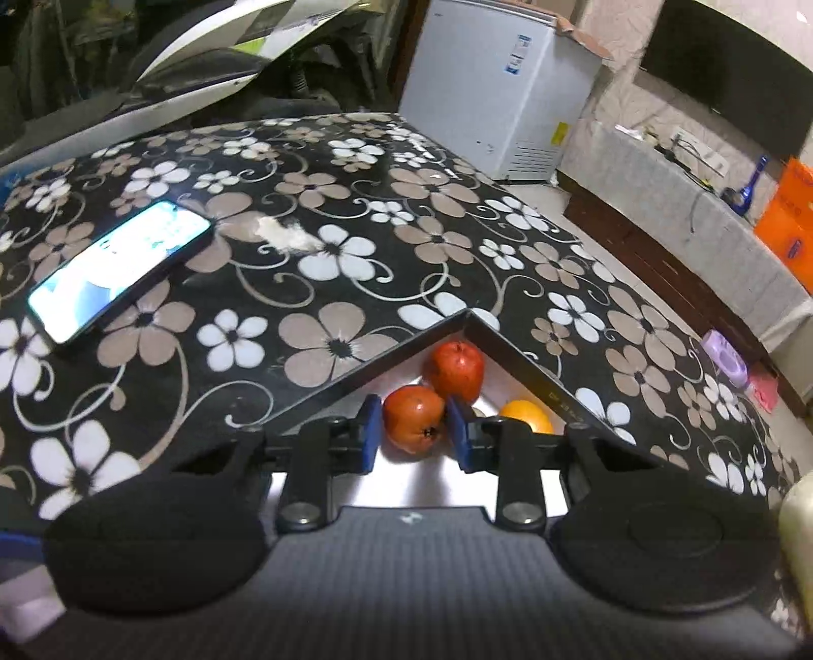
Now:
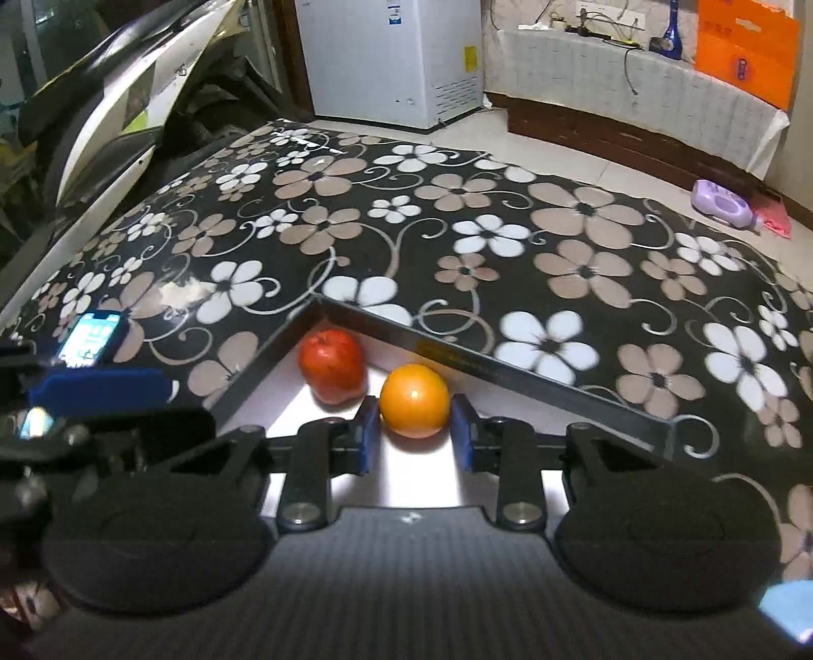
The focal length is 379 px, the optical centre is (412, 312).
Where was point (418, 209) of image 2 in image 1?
[521, 265]
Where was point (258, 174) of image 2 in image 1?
[374, 157]
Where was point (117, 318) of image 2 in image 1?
[206, 224]
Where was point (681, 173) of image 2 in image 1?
[700, 319]
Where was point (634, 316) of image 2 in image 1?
[665, 426]
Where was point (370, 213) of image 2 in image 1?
[480, 249]
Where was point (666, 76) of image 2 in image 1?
[726, 228]
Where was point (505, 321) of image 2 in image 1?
[579, 393]
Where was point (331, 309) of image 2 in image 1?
[475, 326]
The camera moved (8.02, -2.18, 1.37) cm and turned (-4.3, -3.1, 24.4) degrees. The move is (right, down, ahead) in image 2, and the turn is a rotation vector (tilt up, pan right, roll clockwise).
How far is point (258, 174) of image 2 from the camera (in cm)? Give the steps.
Match in image 1: (374, 157)
Lens distortion: too large to triangulate
Estimated depth ≈ 40.5 cm
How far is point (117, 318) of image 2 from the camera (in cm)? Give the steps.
Match in image 1: (206, 224)
Lens distortion: too large to triangulate
Estimated depth ≈ 23.5 cm
